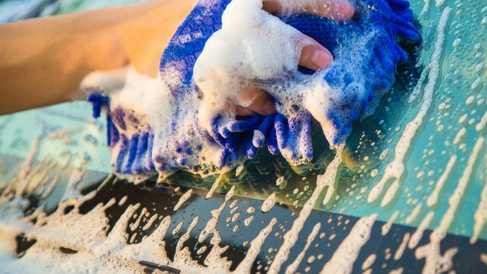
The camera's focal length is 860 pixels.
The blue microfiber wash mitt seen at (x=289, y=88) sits 562 millimeters from the camera.
